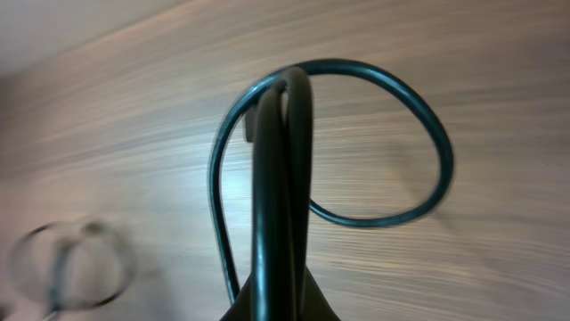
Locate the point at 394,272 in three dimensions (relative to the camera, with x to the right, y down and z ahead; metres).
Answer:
(0.097, 0.098, 0.250)

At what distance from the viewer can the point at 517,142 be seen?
0.231 m

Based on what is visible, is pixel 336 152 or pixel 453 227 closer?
pixel 453 227

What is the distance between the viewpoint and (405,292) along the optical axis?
24.2 cm

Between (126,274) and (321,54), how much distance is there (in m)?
0.381

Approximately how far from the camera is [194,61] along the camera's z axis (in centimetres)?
42.0

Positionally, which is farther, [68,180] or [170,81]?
[68,180]

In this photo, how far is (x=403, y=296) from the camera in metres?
0.242

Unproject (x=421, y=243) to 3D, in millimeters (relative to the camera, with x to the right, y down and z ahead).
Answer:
(119, 72, 245)

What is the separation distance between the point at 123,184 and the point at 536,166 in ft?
1.589

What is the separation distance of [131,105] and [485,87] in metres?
0.474

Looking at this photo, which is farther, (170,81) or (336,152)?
(170,81)

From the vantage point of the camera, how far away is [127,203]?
1.369ft

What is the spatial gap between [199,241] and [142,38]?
0.367 m

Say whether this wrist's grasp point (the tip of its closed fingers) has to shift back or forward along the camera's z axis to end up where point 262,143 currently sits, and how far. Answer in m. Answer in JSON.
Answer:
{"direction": "back", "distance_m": 0.029}

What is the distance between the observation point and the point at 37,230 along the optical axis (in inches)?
19.88

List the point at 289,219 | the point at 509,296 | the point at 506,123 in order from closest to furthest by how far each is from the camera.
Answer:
1. the point at 289,219
2. the point at 509,296
3. the point at 506,123

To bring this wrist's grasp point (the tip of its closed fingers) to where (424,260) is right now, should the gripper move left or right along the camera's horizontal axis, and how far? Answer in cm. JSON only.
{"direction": "right", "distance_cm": 12.0}

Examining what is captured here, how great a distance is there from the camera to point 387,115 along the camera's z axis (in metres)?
0.281

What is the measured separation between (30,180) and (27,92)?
0.769 feet

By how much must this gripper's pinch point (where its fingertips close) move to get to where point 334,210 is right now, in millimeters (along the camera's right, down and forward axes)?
(52, 15, 189)

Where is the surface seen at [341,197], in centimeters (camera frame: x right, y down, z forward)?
(5.8, 3.7, 28.4)

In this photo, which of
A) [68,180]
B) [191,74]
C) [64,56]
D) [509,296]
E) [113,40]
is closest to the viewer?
[509,296]

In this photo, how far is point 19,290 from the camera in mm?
490

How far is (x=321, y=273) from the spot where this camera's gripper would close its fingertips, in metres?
0.200

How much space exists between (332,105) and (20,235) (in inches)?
24.06

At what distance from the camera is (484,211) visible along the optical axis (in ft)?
0.756
